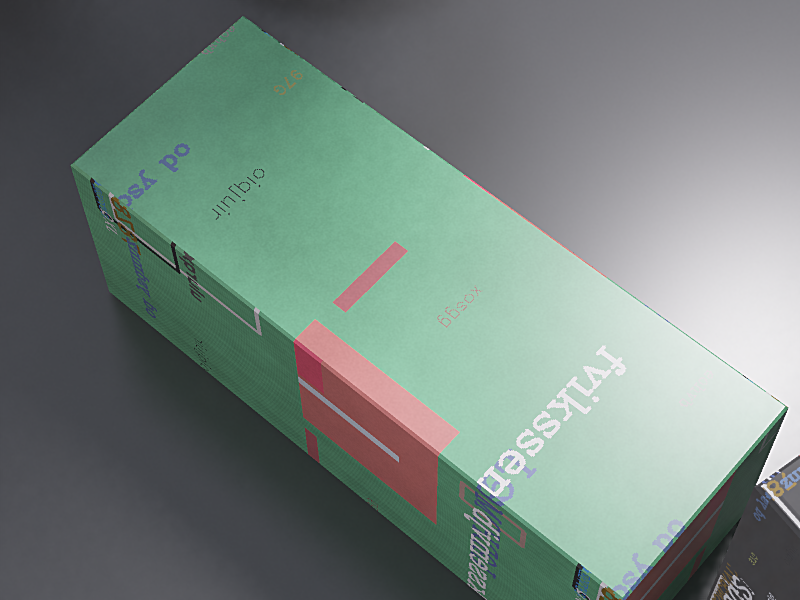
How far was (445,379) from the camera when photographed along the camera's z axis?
0.456 m

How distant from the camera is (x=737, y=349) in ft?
1.779

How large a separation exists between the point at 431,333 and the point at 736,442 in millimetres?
84

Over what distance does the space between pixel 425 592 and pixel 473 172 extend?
145 mm

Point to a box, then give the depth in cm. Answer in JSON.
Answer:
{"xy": [421, 333], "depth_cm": 46.3}

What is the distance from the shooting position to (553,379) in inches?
17.95

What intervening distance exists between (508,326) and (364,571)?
9.3cm

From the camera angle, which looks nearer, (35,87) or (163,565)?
(163,565)

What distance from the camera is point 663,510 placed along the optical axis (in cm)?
43.8

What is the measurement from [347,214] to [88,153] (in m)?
0.076

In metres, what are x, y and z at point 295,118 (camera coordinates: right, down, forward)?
(-0.030, -0.051, 0.497)

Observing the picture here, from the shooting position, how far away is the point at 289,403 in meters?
0.503

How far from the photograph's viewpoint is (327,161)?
1.608ft

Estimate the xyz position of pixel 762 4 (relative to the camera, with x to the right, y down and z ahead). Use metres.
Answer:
(0.126, -0.102, 0.608)

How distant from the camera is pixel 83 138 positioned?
58.3 centimetres

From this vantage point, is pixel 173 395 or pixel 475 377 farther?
pixel 173 395

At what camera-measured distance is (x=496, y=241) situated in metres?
0.477

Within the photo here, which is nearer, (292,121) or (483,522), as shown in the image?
(483,522)
